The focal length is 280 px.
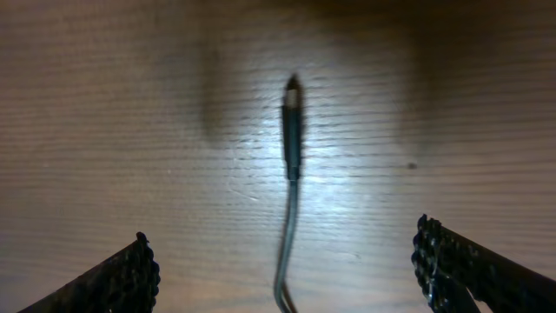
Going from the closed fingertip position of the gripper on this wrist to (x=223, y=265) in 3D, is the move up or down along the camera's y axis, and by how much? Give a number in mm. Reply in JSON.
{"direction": "down", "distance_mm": 32}

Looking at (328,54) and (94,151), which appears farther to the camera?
(94,151)

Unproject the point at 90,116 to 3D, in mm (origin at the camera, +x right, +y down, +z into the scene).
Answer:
(-85, -18, 129)

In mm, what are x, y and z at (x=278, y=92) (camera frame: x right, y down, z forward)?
(1, -25, 111)

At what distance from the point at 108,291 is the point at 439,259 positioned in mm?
89

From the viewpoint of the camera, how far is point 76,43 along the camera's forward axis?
0.11 meters

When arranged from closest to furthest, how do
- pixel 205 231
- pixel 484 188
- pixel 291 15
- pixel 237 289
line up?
pixel 291 15 < pixel 484 188 < pixel 205 231 < pixel 237 289

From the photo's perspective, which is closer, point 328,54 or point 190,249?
point 328,54

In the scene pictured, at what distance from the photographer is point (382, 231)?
140 mm

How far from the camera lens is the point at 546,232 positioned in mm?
127

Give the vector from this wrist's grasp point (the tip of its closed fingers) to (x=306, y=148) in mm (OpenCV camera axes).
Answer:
(13, -38, 27)

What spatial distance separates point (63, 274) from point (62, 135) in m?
0.13

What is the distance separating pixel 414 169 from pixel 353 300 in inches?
3.85

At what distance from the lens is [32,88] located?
12.5cm

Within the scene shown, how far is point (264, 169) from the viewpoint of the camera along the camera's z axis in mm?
130

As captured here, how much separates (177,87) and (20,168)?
0.11 m

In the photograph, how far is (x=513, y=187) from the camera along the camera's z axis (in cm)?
11.7

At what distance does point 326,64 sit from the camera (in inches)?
4.06

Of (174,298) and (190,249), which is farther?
(174,298)

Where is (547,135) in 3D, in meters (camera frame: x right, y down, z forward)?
(0.102, -0.007, 0.104)

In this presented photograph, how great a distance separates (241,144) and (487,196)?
0.11 m

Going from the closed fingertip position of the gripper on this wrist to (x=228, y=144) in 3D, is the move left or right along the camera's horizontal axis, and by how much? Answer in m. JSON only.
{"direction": "left", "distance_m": 0.021}

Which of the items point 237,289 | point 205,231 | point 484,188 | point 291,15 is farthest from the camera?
point 237,289

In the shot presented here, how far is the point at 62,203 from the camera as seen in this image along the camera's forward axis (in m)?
0.16

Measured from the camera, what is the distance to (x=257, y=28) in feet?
0.33

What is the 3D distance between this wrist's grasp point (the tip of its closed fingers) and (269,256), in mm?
70

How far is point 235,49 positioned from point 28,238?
195 mm
